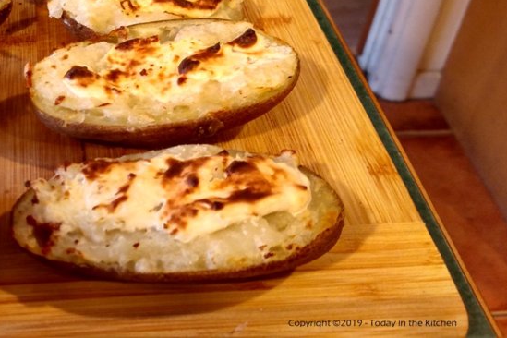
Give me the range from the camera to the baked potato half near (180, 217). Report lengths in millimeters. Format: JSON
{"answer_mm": 353}

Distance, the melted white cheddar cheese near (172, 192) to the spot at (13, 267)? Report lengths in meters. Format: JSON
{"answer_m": 0.066}

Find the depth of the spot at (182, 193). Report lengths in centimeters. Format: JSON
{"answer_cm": 36.0}

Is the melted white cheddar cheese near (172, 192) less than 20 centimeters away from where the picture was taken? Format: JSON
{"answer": false}

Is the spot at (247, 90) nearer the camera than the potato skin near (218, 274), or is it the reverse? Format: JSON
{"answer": "potato skin near (218, 274)"}

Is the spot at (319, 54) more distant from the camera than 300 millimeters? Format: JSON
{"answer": true}

